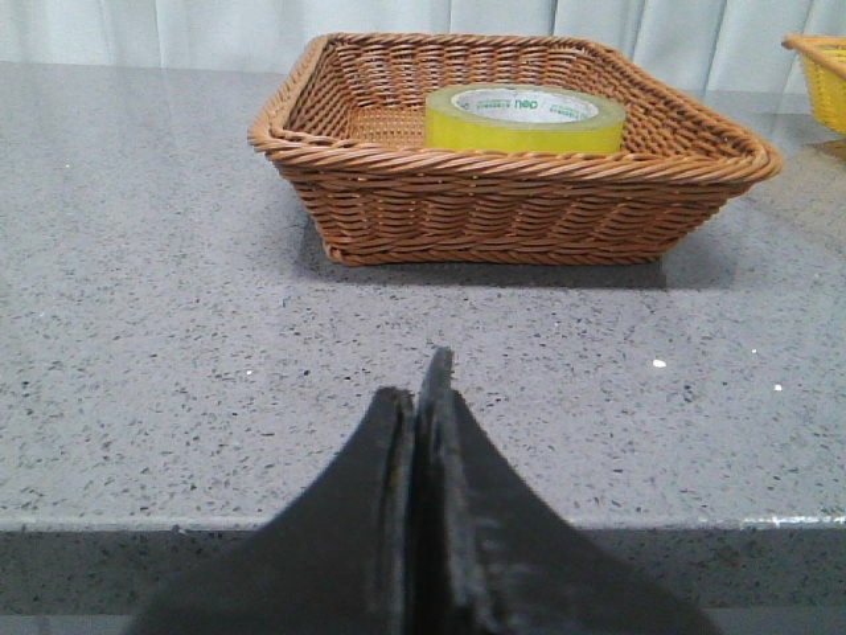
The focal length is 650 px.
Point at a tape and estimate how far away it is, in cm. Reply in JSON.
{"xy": [588, 125], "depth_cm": 32.6}
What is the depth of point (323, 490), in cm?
8.0
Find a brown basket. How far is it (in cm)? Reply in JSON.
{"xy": [389, 199], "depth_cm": 28.2}
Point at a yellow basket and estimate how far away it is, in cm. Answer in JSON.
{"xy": [824, 52], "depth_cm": 54.3}
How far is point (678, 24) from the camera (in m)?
0.732
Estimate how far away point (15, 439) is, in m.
0.205
